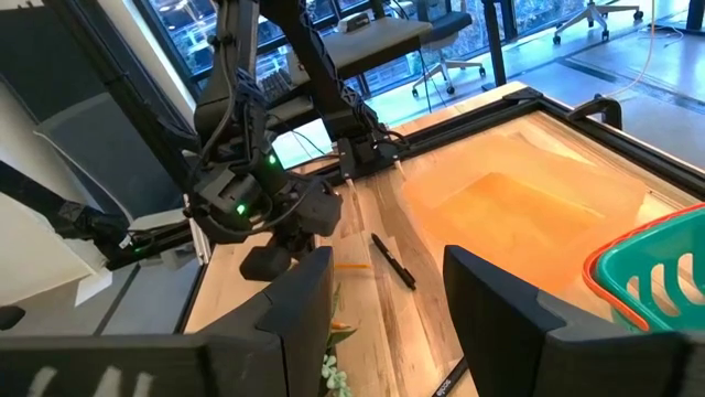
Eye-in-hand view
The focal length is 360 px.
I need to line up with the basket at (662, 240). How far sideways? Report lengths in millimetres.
Right by 256 millimetres.
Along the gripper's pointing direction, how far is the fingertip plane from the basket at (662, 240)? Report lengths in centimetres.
Roughly 18.4 centimetres.
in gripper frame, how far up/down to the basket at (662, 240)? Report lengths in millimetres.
Down by 88 millimetres.
